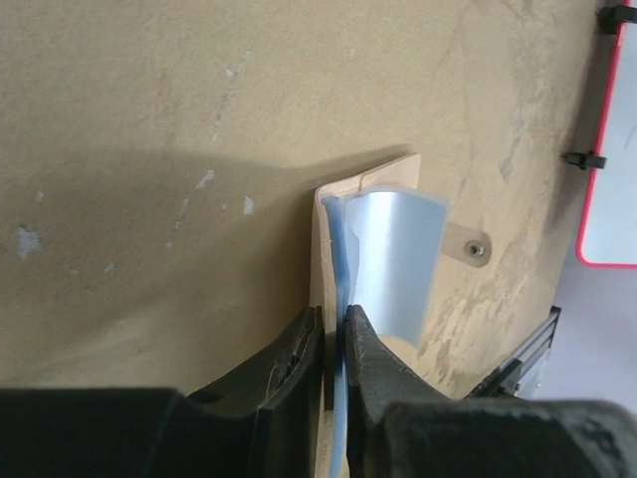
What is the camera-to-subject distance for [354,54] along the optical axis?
7.33 inches

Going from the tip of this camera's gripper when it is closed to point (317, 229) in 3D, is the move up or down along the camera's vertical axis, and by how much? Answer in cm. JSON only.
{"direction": "up", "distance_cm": 3.0}

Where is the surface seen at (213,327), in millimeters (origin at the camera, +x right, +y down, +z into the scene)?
(-40, 34, 170)

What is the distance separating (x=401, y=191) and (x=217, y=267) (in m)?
0.099

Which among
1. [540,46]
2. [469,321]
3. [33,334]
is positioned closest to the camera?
[33,334]

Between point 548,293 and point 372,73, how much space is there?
0.559 m

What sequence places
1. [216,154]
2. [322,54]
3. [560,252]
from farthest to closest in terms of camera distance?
1. [560,252]
2. [322,54]
3. [216,154]

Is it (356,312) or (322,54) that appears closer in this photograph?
(356,312)

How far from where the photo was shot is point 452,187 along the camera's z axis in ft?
0.948

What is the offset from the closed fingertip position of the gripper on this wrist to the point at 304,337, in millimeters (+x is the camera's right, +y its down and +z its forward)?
(-9, -1, -38)

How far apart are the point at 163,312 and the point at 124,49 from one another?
0.273 ft

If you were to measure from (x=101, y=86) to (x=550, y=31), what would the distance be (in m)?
0.367

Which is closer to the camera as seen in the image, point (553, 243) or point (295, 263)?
point (295, 263)

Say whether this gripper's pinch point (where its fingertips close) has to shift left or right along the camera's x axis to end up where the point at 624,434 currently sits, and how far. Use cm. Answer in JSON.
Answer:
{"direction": "right", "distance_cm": 1.6}

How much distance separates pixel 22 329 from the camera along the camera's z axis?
0.403 ft

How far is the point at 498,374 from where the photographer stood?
51.5 cm

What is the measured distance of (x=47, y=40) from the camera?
11.0 centimetres

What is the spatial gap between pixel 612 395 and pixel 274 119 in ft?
2.494

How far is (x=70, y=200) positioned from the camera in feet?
0.402

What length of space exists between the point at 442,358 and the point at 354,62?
27.0 centimetres

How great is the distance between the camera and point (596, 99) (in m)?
0.469

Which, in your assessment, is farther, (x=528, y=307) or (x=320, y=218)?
(x=528, y=307)

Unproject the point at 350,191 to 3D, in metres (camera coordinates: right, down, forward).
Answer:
(0.016, -0.022, 0.201)

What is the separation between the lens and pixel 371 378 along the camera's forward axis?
8.2 centimetres

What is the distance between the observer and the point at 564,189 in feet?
1.726

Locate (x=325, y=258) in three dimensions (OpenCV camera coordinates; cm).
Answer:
(0.3, 0.7, 14.9)

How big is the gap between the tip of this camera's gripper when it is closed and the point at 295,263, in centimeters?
5.2
